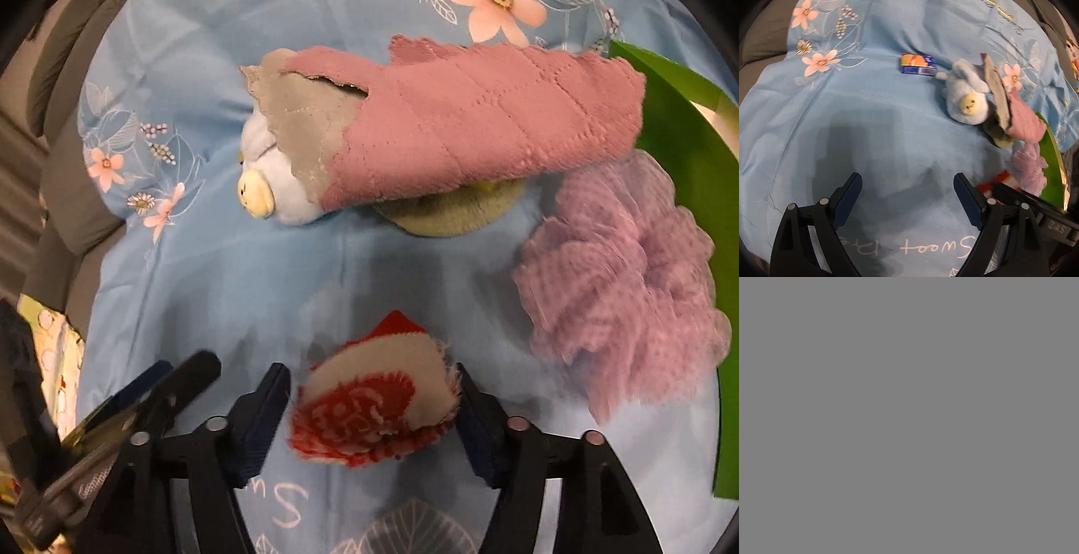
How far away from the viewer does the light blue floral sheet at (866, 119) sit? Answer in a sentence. The range from the camera to the light blue floral sheet at (866, 119) is 6.3 inches.
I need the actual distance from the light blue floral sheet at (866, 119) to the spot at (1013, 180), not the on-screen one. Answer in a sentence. distance from the light blue floral sheet at (866, 119) to the spot at (1013, 180) is roughly 8.5 inches
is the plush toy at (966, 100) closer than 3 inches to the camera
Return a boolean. False
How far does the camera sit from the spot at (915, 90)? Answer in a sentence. The spot at (915, 90) has a depth from the camera of 8.5 inches.
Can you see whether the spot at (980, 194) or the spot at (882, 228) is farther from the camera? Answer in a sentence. Of the spot at (980, 194) and the spot at (882, 228), the one with the larger depth is the spot at (882, 228).
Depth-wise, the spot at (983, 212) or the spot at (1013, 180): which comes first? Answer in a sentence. In the depth comparison of the spot at (983, 212) and the spot at (1013, 180), the closer one is the spot at (983, 212).
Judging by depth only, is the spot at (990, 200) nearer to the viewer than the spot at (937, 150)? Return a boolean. True
